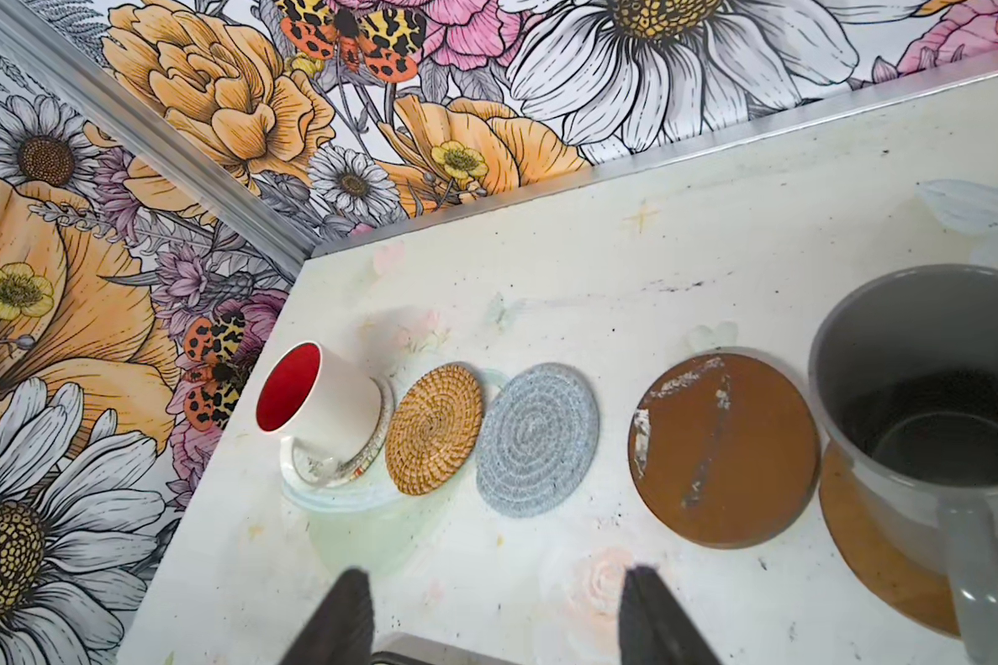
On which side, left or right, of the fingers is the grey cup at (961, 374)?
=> right
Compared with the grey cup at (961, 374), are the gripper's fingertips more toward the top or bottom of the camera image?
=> bottom
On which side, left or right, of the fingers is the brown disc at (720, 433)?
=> right
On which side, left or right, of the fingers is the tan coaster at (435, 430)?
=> left
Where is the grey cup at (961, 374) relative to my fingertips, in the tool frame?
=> right by 8.3 inches / down by 2.4 inches / forward by 5.6 inches
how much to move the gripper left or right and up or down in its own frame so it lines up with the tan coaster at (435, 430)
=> left by 1.8 inches / down by 9.5 inches
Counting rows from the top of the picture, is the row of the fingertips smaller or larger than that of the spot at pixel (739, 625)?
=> smaller
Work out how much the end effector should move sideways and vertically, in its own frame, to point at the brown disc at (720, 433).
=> right by 5.5 inches / down by 5.6 inches
